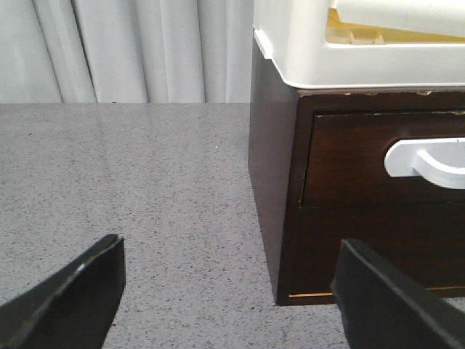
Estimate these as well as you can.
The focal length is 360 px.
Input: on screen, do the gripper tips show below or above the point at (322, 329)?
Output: The gripper tips appear above the point at (322, 329) in the shot.
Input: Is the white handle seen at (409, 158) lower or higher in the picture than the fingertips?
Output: In the picture, the white handle seen at (409, 158) appears higher than the fingertips.
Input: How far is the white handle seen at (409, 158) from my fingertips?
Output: About 0.20 m from the white handle seen at (409, 158).
